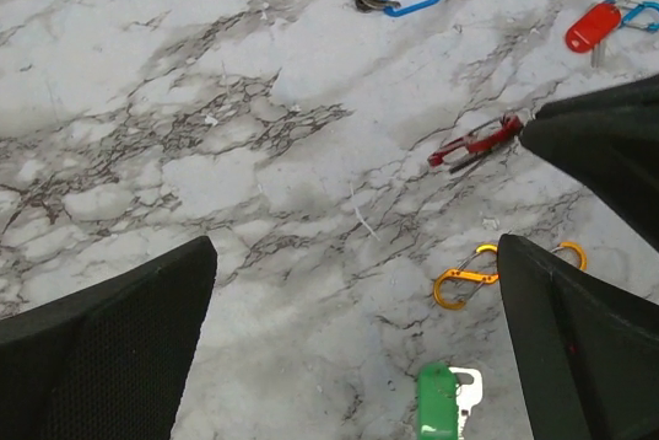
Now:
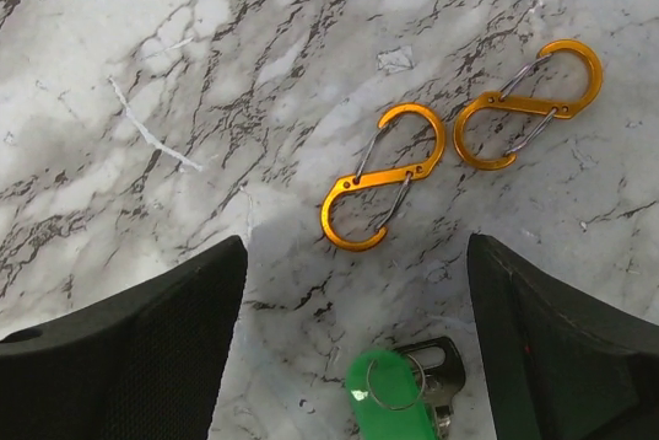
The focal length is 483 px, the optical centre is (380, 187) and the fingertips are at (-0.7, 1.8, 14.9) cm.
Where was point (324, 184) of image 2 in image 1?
[439, 270]
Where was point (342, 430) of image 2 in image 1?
[406, 406]
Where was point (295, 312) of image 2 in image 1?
[402, 330]
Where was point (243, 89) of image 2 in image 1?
[413, 209]
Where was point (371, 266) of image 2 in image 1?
[449, 319]
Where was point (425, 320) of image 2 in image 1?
[468, 358]
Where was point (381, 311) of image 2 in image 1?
[446, 346]
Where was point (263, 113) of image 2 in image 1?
[419, 224]
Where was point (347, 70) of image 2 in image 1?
[466, 220]
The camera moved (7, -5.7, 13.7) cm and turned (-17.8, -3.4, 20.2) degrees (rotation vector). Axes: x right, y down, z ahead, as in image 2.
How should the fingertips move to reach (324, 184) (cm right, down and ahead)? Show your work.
In image 1: (439, 270)
Lens distortion: small
With the camera's turn undone = (439, 270) rotated by (17.8, 3.4, -20.2) degrees = (467, 91)
Disparity in x = 467 - 324 = 143 px
Pixels from centre = 467 - 380 = 87 px
Depth = (focal length × move right - pixels from centre × move ahead) / disparity = (483 × 7 - 87 × 13.7) / 143 = (3381 - 1191.9) / 143 = 2189.1 / 143 = 15.3 cm
Right of the camera = (x - centre x) × depth / focal length = (324 - 380) × 15.3 / 483 = -1.8 cm
Down from the camera = (y - centre y) × depth / focal length = (184 - 187) × 15.3 / 483 = -0.1 cm
Offset = (right, down, depth) - fingertips = (-1.8, -0.1, 15.3) - (-0.7, 1.8, 14.9) = (-1.1, -1.9, 0.4) cm
Between the fingers? no
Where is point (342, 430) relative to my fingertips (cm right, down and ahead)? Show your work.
In image 1: (406, 406)
Lens distortion: small
With the camera's turn undone = (406, 406) rotated by (17.8, 3.4, -20.2) degrees = (475, 222)
Disparity in y = 222 - 430 = -208 px
Pixels from centre = 222 - 187 = 35 px
Depth = (focal length × move down - pixels from centre × move ahead) / disparity = (483 × (-5.7) - 35 × 13.7) / (-208) = (-2753.1 - 479.5) / (-208) = -3232.6 / (-208) = 15.5 cm
Right of the camera = (x - centre x) × depth / focal length = (342 - 380) × 15.5 / 483 = -1.2 cm
Down from the camera = (y - centre y) × depth / focal length = (430 - 187) × 15.5 / 483 = 7.8 cm
Offset = (right, down, depth) - fingertips = (-1.2, 7.8, 15.5) - (-0.7, 1.8, 14.9) = (-0.5, 6.0, 0.6) cm
Between the fingers? no
